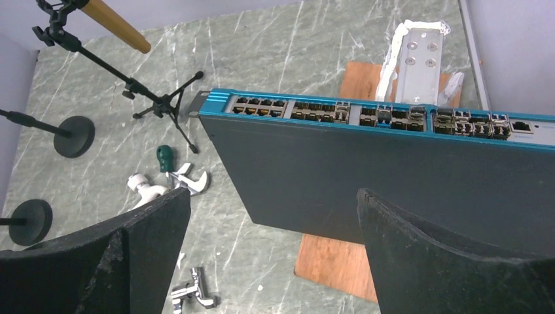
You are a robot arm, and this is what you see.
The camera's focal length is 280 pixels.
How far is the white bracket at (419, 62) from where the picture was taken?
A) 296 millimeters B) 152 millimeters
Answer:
A) 296 millimeters
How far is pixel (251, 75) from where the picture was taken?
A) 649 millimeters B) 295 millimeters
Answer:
A) 649 millimeters
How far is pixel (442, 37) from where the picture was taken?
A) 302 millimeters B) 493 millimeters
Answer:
A) 302 millimeters
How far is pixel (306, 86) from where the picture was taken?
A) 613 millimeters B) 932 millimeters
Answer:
A) 613 millimeters
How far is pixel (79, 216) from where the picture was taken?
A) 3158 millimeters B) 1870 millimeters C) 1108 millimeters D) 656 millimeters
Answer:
D) 656 millimeters
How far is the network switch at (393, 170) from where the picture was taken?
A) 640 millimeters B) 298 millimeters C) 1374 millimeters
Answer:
B) 298 millimeters
